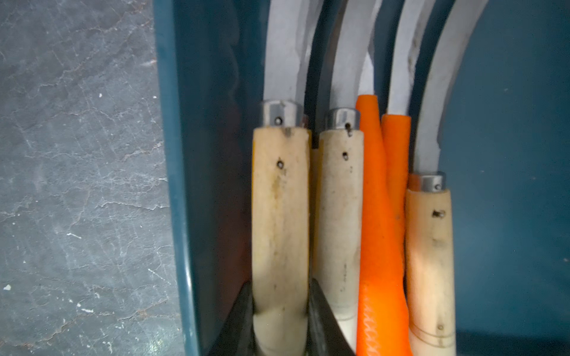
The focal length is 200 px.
[request] From the camera's view, which side of the pale wood handle near (280, 167) should you push, left or right, to slide it toward the orange-handled sickle near (383, 308)?
[reply] Left
[request] If the photo were a map with north at the top, would the orange-handled sickle near (383, 308) be north of the pale wood handle near (280, 167)?
[reply] No
[request] Moving sideways, through which edge could the orange-handled sickle near (383, 308) leave the frame after the shorter trip: left or right?
[reply] Right
[request] Cropping in from just one edge, from which edge, top or bottom, would the orange-handled sickle near (383, 308) survive longer than the pale wood handle near (280, 167)?
[reply] Top
